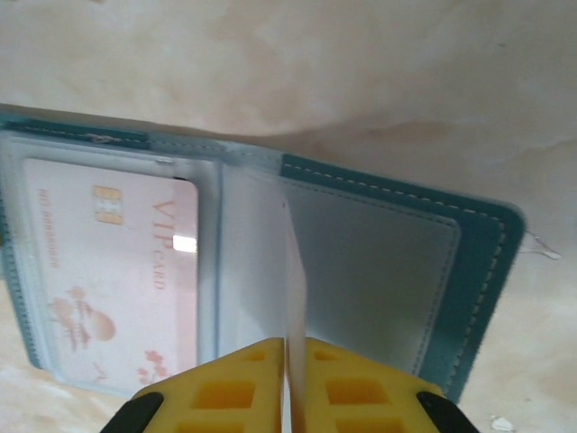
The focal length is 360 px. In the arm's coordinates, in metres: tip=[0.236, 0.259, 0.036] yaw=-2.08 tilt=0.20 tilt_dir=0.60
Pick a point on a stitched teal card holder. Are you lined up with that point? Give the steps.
Stitched teal card holder: pixel (482, 271)
Spot straight below the gripper: (302, 305)
Error right in the image: about 0.052 m
Error up in the image: about 0.015 m
Image right, in the arm's axes = (cos(yaw), sin(yaw)) = (cos(-2.08), sin(-2.08)) = (-0.487, -0.873)
Image up, in the arm's axes = (-sin(yaw), cos(yaw)) = (0.873, -0.487)
Move = error right * image right + error up * image up = 0.052 * (-0.487, -0.873) + 0.015 * (0.873, -0.487) = (-0.012, -0.053) m
New position = tip + move = (0.236, 0.259) + (-0.012, -0.053) = (0.224, 0.206) m
Length of the move = sqrt((-0.012)^2 + (-0.053)^2) = 0.054 m
Lined up (within 0.02 m)? 0.054 >= 0.02, so no
